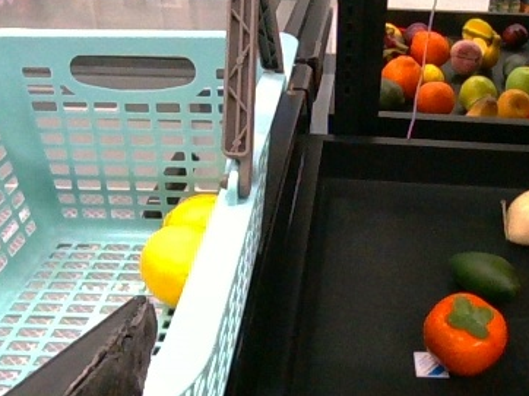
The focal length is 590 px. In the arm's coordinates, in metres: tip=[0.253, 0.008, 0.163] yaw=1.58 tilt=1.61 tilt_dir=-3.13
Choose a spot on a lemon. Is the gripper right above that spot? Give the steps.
Lemon: at (171, 262)
Where the gripper would land: below the picture
Gap right in the picture ~ -0.123 m
Gap up in the picture ~ 0.280 m
Picture right, in the arm's axes = (cos(yaw), sin(yaw)) = (cos(1.58), sin(1.58)) = (-0.009, 1.000)
Picture up, in the arm's axes = (-sin(yaw), cos(yaw)) = (-1.000, -0.009)
Move = gap right * picture right + gap up * picture up = -0.123 * (-0.009, 1.000) + 0.280 * (-1.000, -0.009) = (-0.279, -0.126) m
Goal = tip + move = (0.253, 0.008) + (-0.279, -0.126) = (-0.026, -0.118) m
Length of the move = sqrt((-0.279)**2 + (-0.126)**2) = 0.306 m
Lined up (within 0.02 m)? 0.306 >= 0.02, so no
